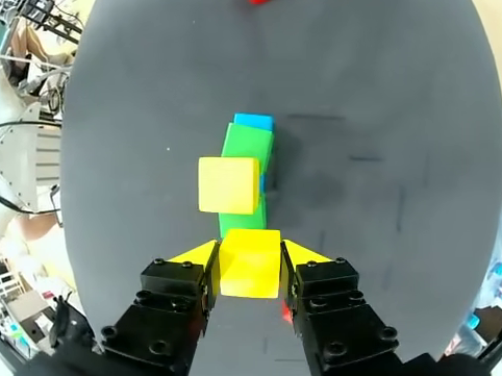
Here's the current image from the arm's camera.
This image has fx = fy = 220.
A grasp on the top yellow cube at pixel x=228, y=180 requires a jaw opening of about 0.033m.
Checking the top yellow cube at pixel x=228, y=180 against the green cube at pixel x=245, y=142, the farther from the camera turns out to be the green cube.
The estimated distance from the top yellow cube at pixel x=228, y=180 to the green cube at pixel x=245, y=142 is 0.038m.
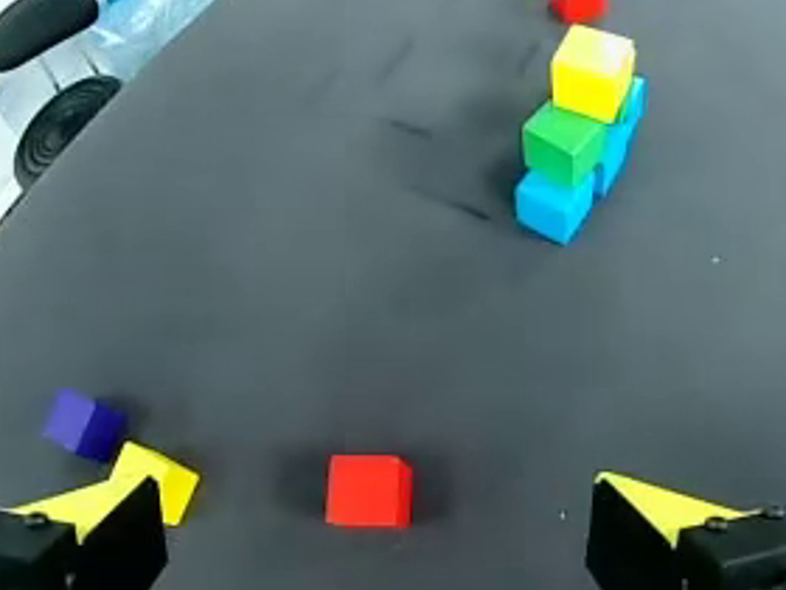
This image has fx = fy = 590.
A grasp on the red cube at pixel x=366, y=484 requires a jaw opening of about 0.034m.
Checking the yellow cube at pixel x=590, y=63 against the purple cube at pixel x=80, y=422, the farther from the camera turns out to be the purple cube.
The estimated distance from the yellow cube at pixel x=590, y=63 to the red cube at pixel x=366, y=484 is 0.206m.
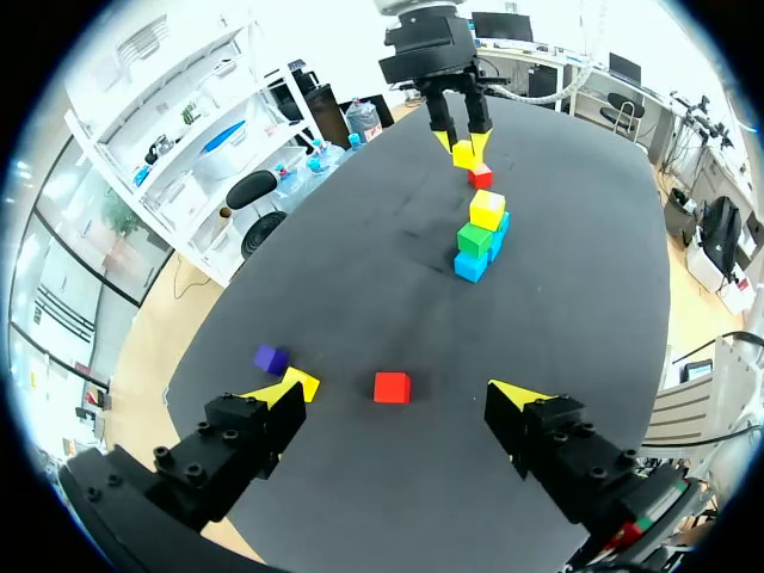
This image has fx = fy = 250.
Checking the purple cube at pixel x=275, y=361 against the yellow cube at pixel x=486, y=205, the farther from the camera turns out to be the purple cube.
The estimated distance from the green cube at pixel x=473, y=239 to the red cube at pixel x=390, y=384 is 0.174m.
